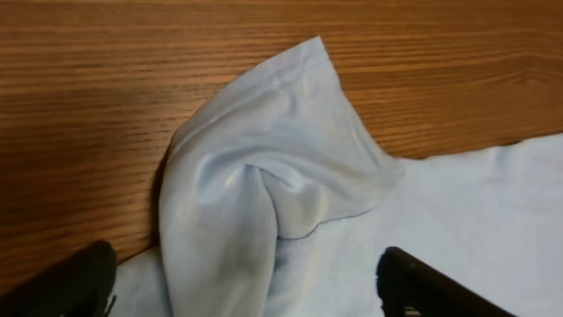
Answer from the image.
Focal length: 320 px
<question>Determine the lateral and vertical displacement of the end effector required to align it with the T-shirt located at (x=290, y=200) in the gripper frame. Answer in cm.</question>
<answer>2.5 right, 3.8 down</answer>
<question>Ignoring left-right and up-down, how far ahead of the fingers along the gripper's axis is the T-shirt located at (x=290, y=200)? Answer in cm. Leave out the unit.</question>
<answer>8.2</answer>
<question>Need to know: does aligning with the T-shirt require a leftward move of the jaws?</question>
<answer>No.</answer>
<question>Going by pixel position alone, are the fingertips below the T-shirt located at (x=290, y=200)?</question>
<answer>Yes.</answer>
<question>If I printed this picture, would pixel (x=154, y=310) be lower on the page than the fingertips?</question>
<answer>Yes.</answer>
